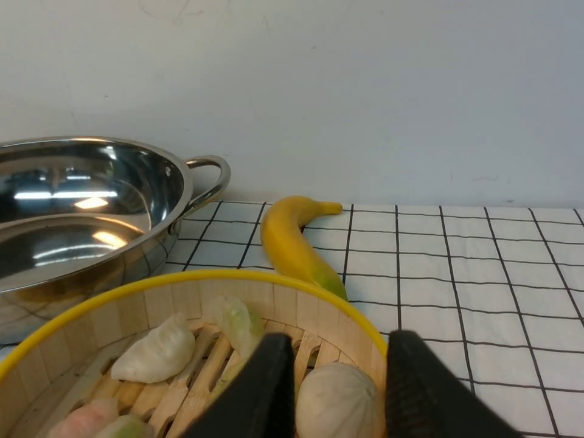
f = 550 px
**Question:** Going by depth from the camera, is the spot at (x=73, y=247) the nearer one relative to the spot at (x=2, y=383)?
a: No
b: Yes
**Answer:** a

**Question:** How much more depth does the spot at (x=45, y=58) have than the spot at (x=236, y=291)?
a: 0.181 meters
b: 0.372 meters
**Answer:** a

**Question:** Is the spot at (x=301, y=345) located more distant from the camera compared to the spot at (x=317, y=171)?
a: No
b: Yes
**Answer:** a

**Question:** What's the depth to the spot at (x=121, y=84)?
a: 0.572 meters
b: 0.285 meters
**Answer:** a

